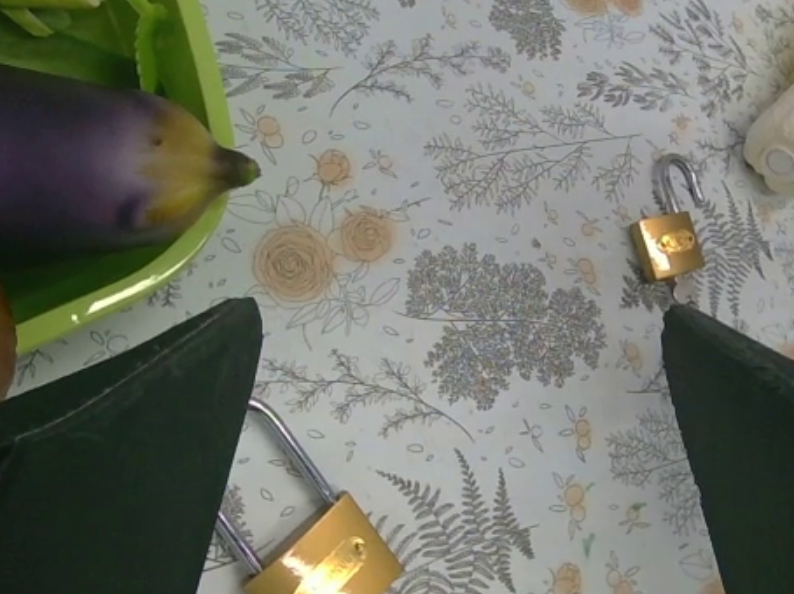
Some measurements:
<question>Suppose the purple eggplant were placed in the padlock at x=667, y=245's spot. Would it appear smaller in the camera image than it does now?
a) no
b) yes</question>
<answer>b</answer>
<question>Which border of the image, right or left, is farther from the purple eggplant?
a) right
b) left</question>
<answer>a</answer>
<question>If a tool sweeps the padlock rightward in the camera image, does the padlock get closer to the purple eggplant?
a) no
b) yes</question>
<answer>a</answer>
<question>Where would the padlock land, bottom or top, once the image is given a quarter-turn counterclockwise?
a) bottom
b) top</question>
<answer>b</answer>
